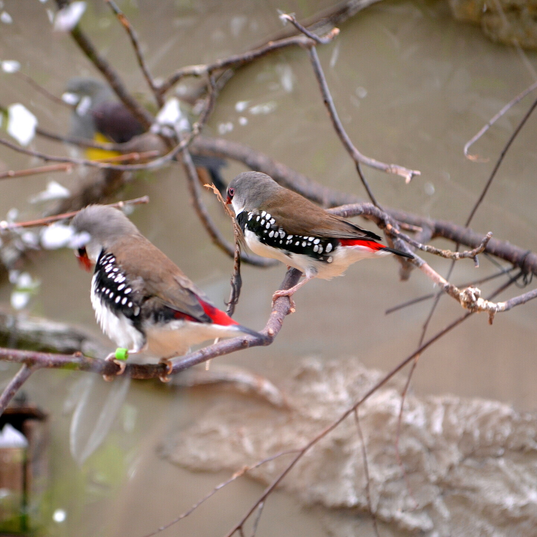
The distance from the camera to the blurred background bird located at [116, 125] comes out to 74 centimetres.
